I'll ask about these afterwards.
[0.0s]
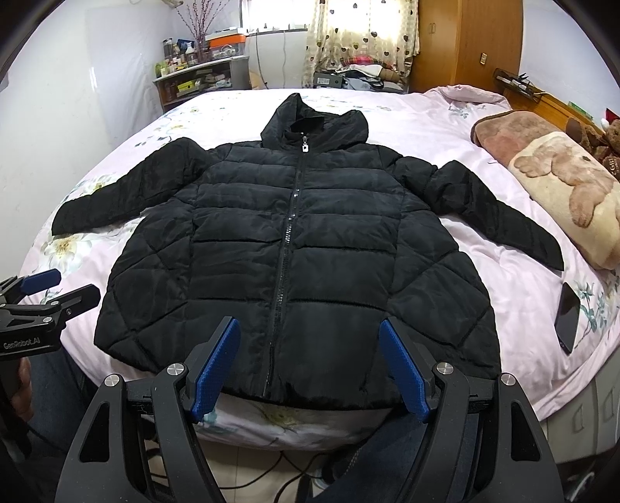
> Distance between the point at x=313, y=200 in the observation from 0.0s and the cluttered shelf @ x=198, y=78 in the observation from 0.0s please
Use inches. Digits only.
76
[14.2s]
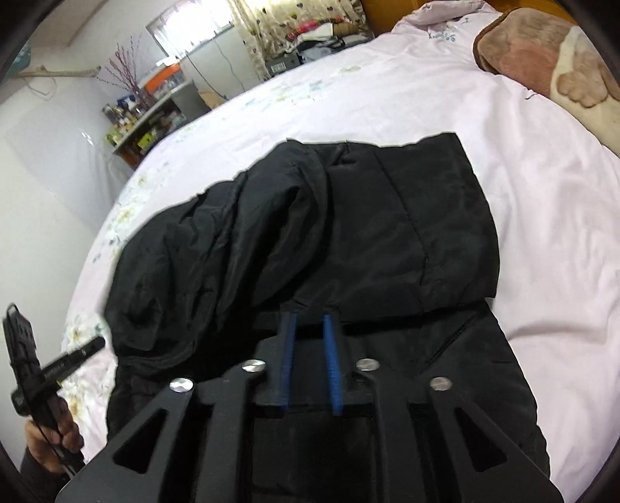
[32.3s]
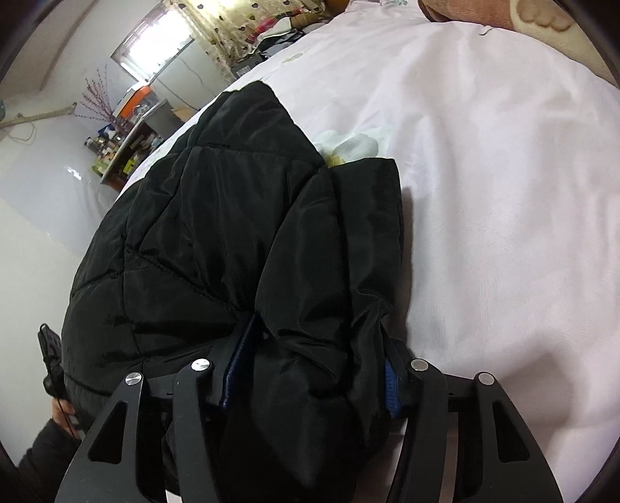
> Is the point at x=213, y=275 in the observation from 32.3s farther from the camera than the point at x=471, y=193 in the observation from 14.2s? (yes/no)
no
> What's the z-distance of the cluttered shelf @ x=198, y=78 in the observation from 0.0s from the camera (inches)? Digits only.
54
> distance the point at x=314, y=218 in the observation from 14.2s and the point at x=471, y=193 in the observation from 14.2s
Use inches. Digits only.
5
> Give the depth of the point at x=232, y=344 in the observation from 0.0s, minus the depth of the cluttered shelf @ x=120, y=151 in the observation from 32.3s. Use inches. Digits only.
-42
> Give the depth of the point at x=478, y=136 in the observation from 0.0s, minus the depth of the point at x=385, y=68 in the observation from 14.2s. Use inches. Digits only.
8
